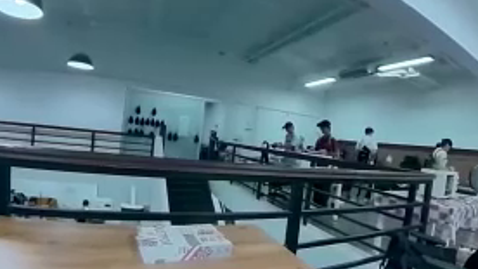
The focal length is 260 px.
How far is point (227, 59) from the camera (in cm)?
773.2
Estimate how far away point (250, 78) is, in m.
7.919
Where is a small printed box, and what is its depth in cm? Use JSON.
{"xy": [182, 243], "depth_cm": 72.1}
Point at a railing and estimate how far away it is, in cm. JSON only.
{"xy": [61, 158], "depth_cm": 85.1}
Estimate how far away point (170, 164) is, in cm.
104.2
